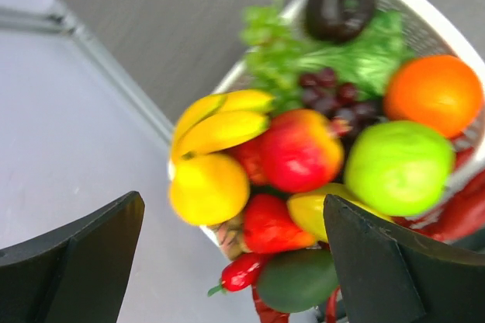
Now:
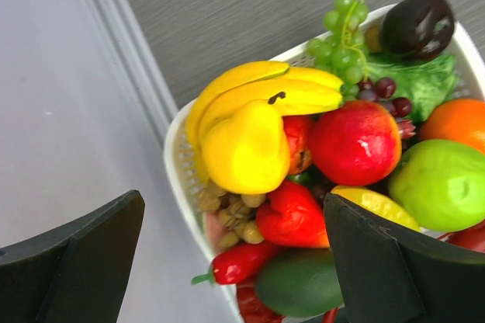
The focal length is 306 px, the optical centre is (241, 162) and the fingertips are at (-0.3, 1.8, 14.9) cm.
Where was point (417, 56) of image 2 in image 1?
[344, 37]
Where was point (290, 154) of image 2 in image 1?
[248, 175]
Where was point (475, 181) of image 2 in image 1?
[408, 169]
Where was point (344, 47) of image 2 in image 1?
[266, 59]
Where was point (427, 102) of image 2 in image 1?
[377, 75]
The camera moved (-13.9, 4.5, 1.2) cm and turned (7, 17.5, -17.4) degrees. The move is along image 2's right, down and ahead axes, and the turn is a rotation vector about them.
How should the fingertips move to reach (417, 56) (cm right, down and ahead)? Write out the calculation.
In image 1: (344, 37)
Lens distortion: small
Corrected for the turn = (344, 37) rotated by (-7, -17.5, 17.4) degrees = (270, 104)
Parallax in x = 270 − 417 = -147 px
Pixels from centre = 270 − 241 = 29 px
Depth = (focal length × move right − pixels from centre × move ahead) ÷ parallax = (306 × (-13.9) − 29 × 1.2) ÷ (-147) = (-4253.4 − 34.8) ÷ (-147) = -4288.2 ÷ (-147) = 29.2 cm
Right of the camera ≈ 17.1 cm
Down from the camera ≈ -10.2 cm
Offset = (right, down, depth) − fingertips = (17.1, -10.2, 29.2) − (-0.3, 1.8, 14.9) = (17.4, -12.0, 14.3) cm
Between the fingers? no
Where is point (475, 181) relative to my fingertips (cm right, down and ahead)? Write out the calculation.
In image 1: (408, 169)
Lens distortion: small
Corrected for the turn = (408, 169) rotated by (-7, -17.5, 17.4) degrees = (290, 236)
Parallax in x = 290 − 475 = -185 px
Pixels from centre = 290 − 241 = 49 px
Depth = (focal length × move right − pixels from centre × move ahead) ÷ parallax = (306 × (-13.9) − 49 × 1.2) ÷ (-185) = (-4253.4 − 58.8) ÷ (-185) = -4312.2 ÷ (-185) = 23.3 cm
Right of the camera ≈ 18.1 cm
Down from the camera ≈ 1.5 cm
Offset = (right, down, depth) − fingertips = (18.1, 1.5, 23.3) − (-0.3, 1.8, 14.9) = (18.4, -0.3, 8.4) cm
Between the fingers? no
